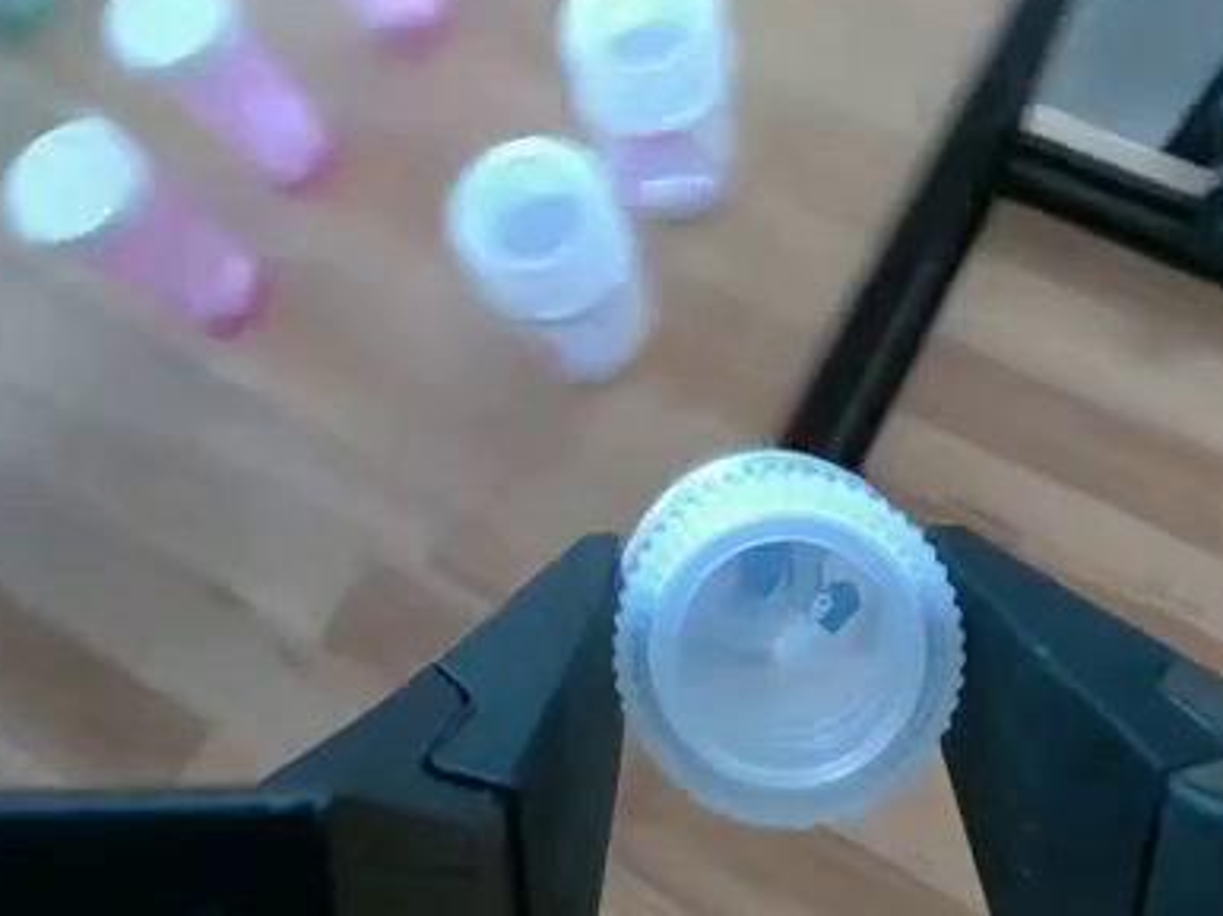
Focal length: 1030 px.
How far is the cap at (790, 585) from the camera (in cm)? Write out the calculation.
True size ≈ 3.3 cm
Edge pixels: (790, 451), (790, 828)
Size in the image = 828 − 451 = 377 px
Distance = focal length × true size ÷ size in the image = 1030 × 3.3 ÷ 377 = 9.0 cm
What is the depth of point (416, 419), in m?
0.256
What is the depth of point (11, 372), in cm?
42.7
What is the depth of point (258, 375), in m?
0.263
